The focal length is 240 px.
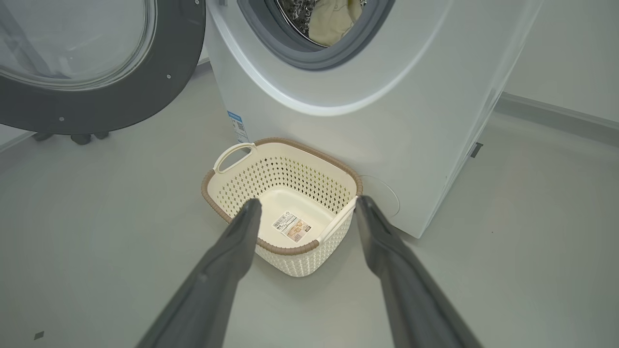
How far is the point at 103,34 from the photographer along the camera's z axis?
36.4 centimetres

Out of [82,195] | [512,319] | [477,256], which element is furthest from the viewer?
[82,195]

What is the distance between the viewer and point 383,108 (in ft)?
1.152

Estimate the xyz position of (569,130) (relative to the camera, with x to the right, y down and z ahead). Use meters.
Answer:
(0.844, -0.136, 0.745)

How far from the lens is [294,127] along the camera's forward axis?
1.696ft

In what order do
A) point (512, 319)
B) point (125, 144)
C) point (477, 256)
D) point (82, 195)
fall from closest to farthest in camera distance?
point (512, 319)
point (477, 256)
point (82, 195)
point (125, 144)

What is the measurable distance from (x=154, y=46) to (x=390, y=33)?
40.0 centimetres

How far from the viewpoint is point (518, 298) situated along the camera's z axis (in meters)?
0.410

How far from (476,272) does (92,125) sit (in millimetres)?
774

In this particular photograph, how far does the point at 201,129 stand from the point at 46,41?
1.852ft

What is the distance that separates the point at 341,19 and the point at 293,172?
0.336 m

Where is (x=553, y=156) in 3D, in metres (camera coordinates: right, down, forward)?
(0.702, -0.045, 0.667)

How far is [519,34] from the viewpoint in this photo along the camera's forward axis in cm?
22.0

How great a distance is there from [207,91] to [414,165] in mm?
1048

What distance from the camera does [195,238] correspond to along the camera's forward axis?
0.536m

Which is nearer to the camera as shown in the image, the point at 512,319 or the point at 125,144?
the point at 512,319

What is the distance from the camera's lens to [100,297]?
1.469ft

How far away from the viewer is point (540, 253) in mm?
467

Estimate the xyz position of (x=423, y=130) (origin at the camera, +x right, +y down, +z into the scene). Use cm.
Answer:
(15.7, -5.8, 33.1)

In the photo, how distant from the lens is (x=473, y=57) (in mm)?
244

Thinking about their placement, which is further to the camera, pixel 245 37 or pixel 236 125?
pixel 236 125

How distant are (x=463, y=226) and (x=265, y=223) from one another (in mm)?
440

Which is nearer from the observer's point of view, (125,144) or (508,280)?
(508,280)
